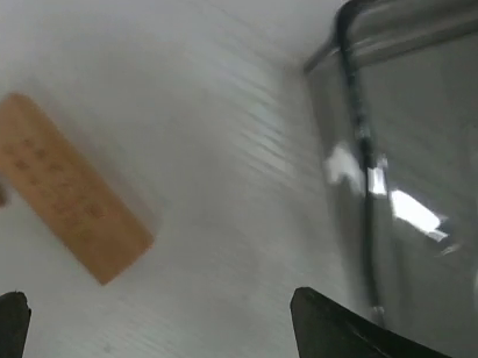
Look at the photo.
[request] How far from the camera would you say the dark translucent bin near x=429, y=167 is?
[reply] 17.0 centimeters
[request] Exercise: find the lateral displacement from the fingertips to the dark translucent bin near x=429, y=167.
[reply] 10.0 centimeters right
